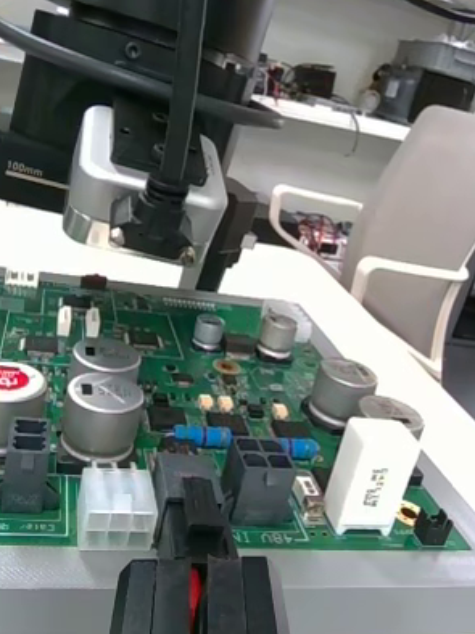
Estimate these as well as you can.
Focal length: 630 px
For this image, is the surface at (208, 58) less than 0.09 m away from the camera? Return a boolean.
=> False
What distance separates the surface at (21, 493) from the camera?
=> Looks like 0.126 m.
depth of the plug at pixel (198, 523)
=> 0.115 m or so.
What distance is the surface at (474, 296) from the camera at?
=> About 2.896 m from the camera.
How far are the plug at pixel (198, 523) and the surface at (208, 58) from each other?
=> Approximately 0.156 m.
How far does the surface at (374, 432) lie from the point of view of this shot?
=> Around 0.140 m.
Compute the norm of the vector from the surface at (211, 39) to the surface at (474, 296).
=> I get 2.900 m.
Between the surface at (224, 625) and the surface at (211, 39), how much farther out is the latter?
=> Looks like 0.115 m.
